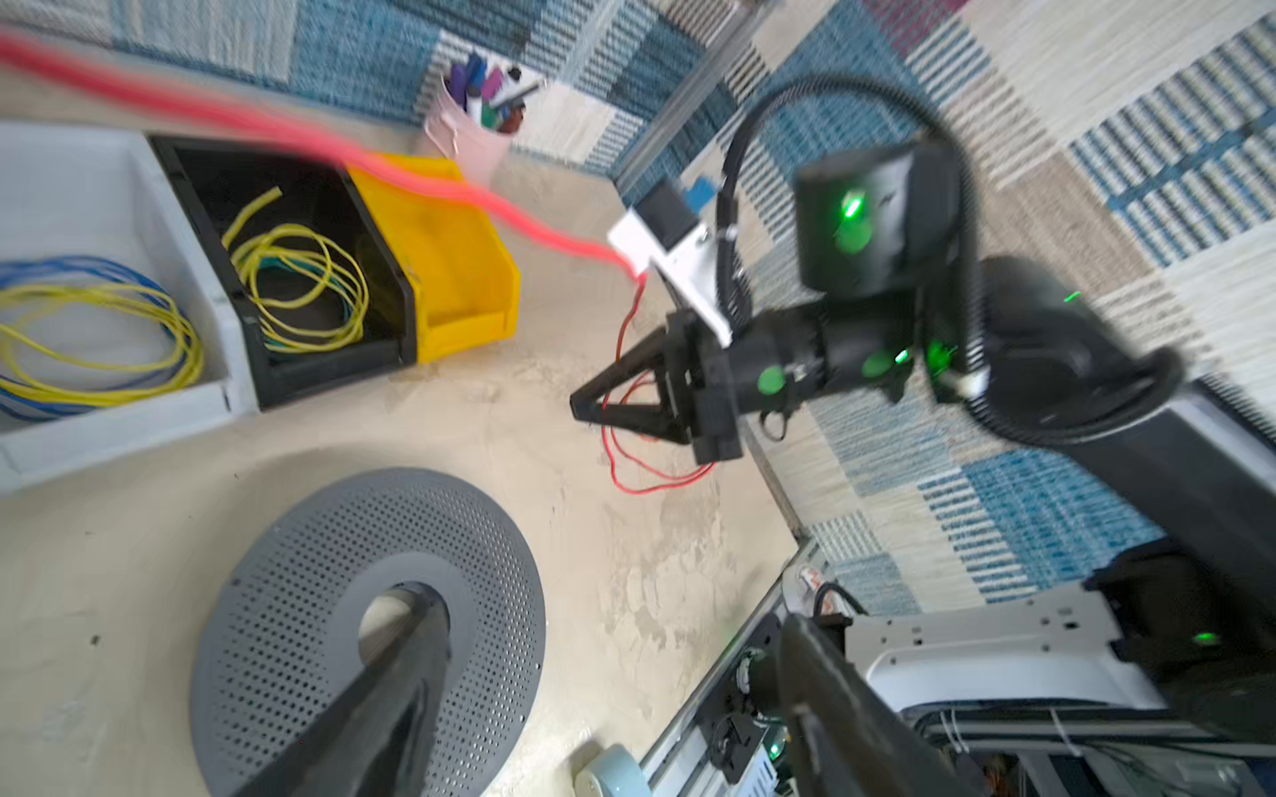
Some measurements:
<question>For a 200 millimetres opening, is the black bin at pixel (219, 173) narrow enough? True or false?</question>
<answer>true</answer>
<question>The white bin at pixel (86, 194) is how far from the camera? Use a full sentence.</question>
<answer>The distance between the lens and the white bin at pixel (86, 194) is 294 millimetres.</answer>
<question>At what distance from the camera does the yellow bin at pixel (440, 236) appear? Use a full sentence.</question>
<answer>Measured from the camera, the yellow bin at pixel (440, 236) is 512 millimetres away.</answer>
